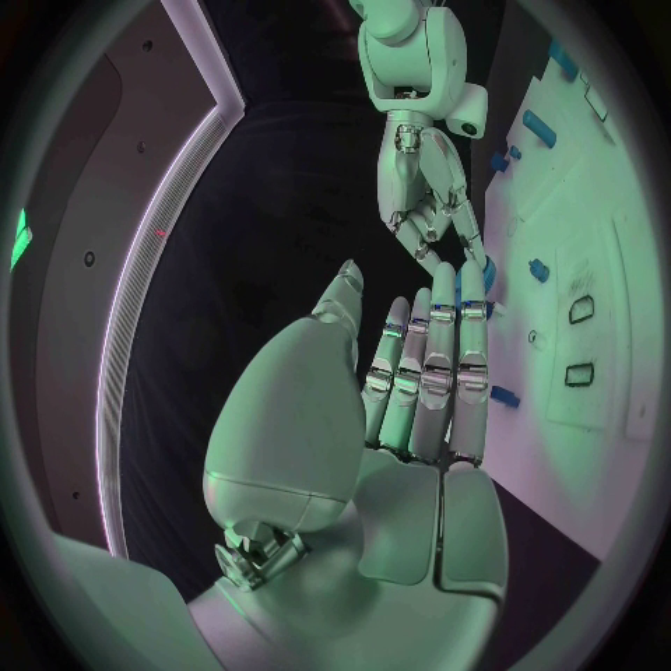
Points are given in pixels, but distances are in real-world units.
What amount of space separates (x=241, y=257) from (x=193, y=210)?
72.7 centimetres

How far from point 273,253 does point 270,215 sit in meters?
0.17

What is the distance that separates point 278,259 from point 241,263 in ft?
0.66

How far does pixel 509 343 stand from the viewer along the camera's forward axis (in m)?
0.15

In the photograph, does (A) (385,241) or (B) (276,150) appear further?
(B) (276,150)

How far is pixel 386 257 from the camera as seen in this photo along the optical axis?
0.61m

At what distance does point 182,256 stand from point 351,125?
1147 mm

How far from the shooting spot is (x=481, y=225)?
270 millimetres

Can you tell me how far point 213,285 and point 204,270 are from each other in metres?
0.13

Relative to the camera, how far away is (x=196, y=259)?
84.7cm

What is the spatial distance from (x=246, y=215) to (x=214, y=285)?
312 millimetres

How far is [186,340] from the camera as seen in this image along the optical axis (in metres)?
0.76

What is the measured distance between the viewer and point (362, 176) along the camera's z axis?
0.68m

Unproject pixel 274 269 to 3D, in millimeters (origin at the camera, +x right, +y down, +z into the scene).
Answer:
(-252, -208, 698)

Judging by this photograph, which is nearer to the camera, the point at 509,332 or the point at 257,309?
the point at 509,332

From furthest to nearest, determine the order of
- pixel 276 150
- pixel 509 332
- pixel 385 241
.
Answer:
1. pixel 276 150
2. pixel 385 241
3. pixel 509 332

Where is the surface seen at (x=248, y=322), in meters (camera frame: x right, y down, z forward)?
(-0.356, -0.042, 0.690)

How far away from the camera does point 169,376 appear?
2.467 ft

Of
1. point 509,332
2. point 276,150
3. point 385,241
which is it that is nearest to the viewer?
point 509,332

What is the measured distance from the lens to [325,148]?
752mm

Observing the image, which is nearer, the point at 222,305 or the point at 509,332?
the point at 509,332

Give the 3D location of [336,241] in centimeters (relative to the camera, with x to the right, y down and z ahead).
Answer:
(-1.2, -27.5, 65.8)

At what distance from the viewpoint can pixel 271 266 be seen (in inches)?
27.74
